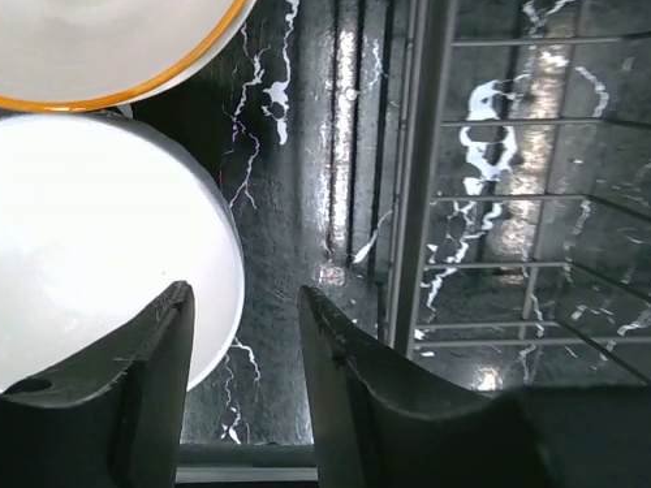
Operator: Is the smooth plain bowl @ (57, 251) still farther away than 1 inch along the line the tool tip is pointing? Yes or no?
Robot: Yes.
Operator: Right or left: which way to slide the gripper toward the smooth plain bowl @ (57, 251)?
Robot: The smooth plain bowl @ (57, 251)? left.
